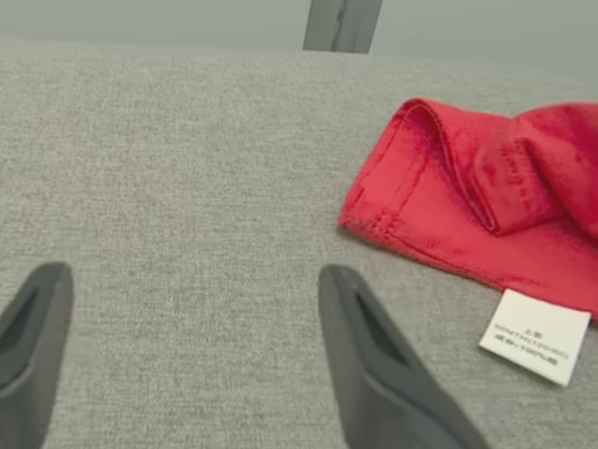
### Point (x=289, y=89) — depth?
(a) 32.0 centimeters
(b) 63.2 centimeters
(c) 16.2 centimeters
(a) 32.0 centimeters

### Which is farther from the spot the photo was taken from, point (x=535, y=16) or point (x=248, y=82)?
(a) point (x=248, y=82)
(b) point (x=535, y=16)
(b) point (x=535, y=16)

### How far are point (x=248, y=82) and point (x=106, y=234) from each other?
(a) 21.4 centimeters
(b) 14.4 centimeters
(b) 14.4 centimeters

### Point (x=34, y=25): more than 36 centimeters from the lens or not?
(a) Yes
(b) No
(a) Yes

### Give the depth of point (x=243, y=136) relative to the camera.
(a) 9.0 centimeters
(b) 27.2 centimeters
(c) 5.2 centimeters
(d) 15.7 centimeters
(b) 27.2 centimeters

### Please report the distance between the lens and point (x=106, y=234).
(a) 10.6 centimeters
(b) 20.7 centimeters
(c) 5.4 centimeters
(b) 20.7 centimeters

